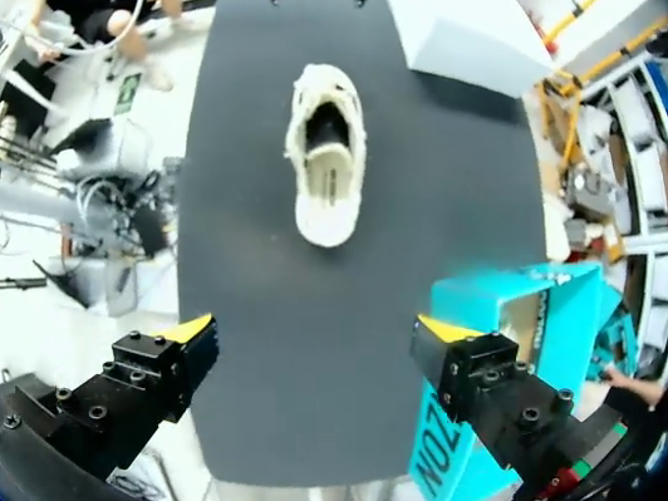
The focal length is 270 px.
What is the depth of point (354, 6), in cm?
41.0
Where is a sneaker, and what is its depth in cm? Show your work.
Pixel: (324, 158)
Edge pixels: (284, 156), (366, 156)
Apparent size = 366 - 284 = 82 px
Physical size: about 9.3 cm
Distance from the camera = focal length * physical size / apparent size = 270 * 9.3 / 82 = 30.6 cm
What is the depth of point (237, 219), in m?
0.359
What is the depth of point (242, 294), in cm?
35.1
